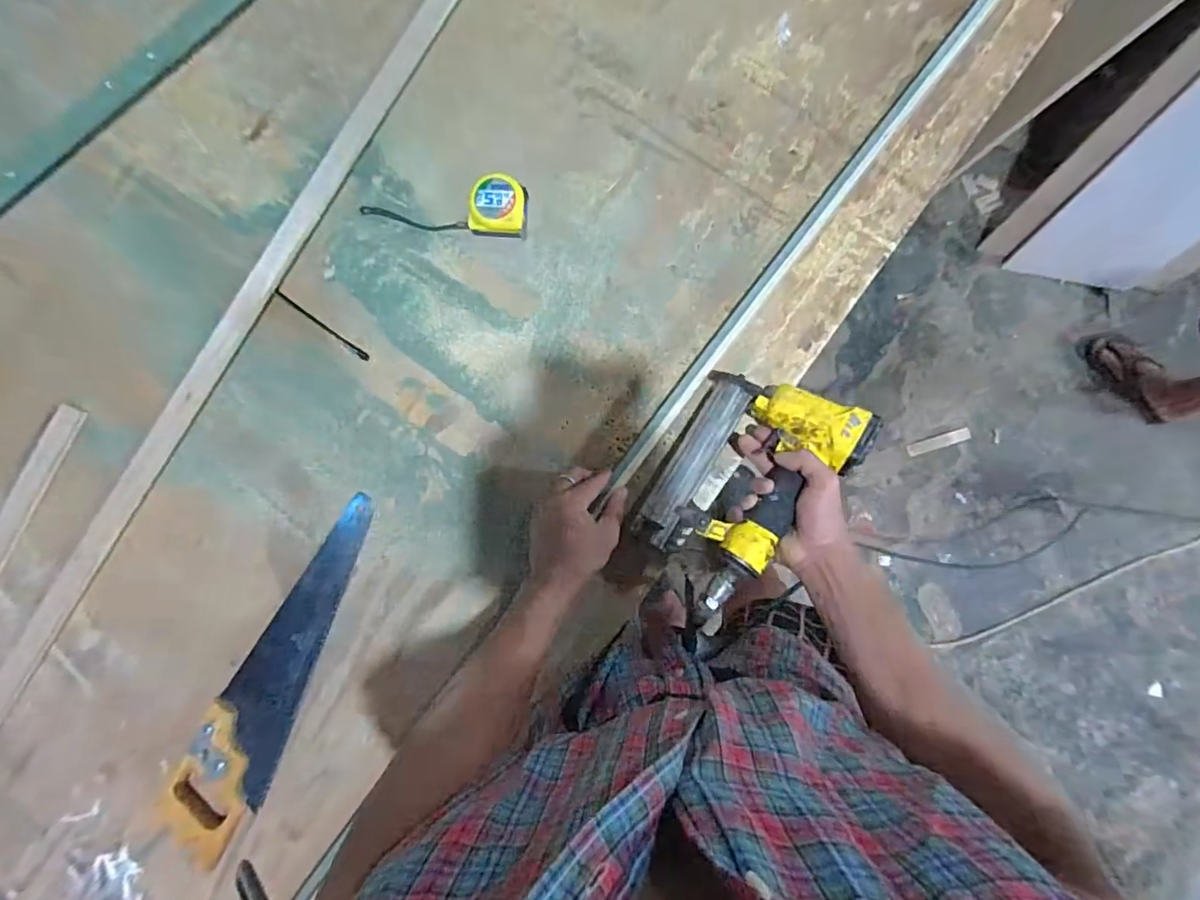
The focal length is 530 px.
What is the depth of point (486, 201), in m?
0.61
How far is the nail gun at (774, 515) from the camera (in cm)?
54.0
